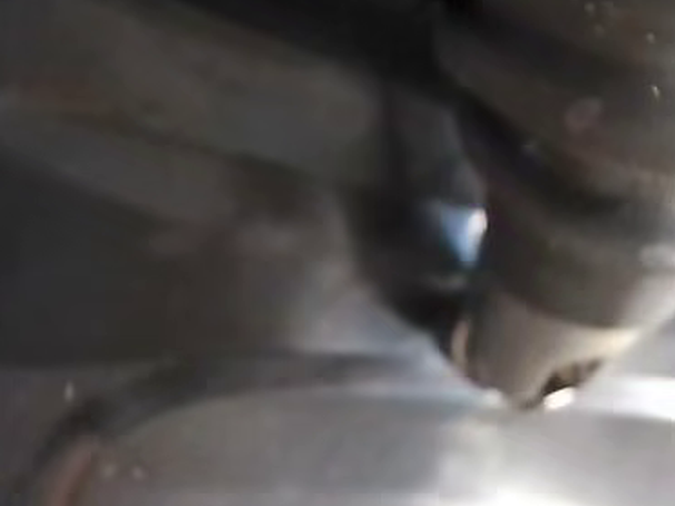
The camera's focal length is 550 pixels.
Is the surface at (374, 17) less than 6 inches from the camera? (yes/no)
Yes
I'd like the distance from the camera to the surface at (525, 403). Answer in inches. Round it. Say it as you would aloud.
Three inches
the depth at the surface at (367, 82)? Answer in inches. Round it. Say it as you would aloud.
Four inches
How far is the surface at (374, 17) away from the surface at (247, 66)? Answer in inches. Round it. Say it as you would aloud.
One inch
